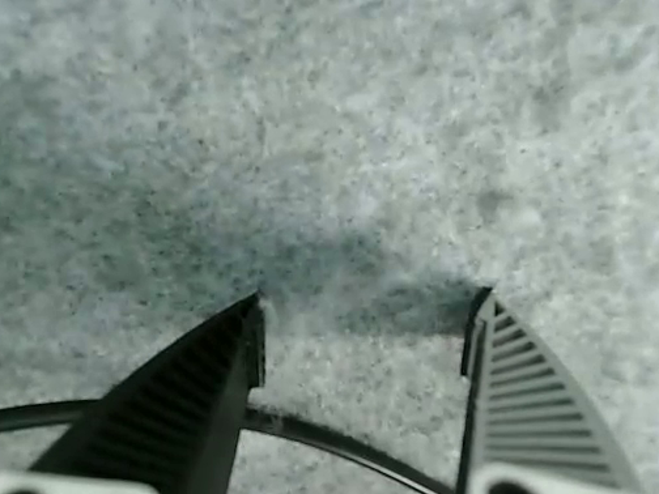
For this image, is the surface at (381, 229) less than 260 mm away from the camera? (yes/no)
yes
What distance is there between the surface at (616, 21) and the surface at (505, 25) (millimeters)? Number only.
18
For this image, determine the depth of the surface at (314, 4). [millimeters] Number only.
89
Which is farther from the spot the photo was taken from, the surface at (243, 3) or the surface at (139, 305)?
surface at (139, 305)
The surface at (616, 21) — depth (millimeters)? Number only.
95
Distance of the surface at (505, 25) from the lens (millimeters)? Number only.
94
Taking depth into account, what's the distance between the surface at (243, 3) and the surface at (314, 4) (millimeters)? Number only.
11
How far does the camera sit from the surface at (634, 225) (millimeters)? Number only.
114
